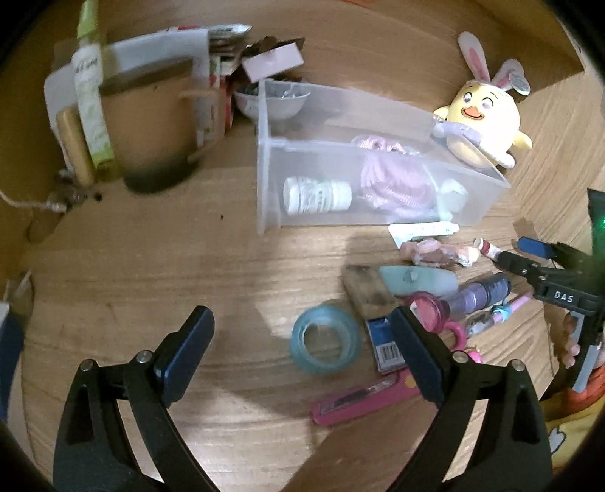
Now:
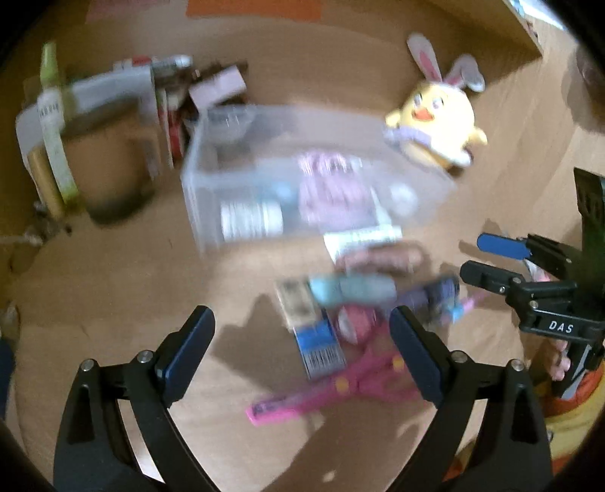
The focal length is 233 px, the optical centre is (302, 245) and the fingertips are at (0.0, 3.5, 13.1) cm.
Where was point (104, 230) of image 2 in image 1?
[140, 199]
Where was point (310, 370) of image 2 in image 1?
[381, 363]
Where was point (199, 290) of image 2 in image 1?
[256, 271]
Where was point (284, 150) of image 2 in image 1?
[339, 132]
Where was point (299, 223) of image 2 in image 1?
[365, 207]
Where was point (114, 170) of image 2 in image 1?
[160, 130]
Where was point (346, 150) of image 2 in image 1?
[398, 140]
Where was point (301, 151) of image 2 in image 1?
[358, 134]
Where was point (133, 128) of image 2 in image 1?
[186, 87]
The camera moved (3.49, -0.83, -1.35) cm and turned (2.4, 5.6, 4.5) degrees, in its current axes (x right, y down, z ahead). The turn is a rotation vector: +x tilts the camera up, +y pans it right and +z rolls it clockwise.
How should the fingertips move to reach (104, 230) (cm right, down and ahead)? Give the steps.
In image 1: (140, 199)
Lens distortion: too large to triangulate
Depth ~ 17.9 cm
Right of the camera ~ -20.9 cm
Down from the camera ~ -1.6 cm
From the fingertips = (right, down, depth) - fingertips = (-20.9, -1.6, 17.9) - (0.0, 3.5, 13.1) = (-20.9, -5.1, 4.8) cm
Between the fingers? no
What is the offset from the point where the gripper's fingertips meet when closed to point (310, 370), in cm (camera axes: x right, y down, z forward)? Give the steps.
In image 1: (381, 363)
Lens distortion: too large to triangulate
Depth ~ 13.3 cm
Right of the camera ~ 0.5 cm
Down from the camera ~ 8.0 cm
From the fingertips = (right, down, depth) - fingertips = (0.5, 8.0, 13.3) - (0.0, 3.5, 13.1) = (0.5, 4.5, 0.2) cm
Between the fingers? no
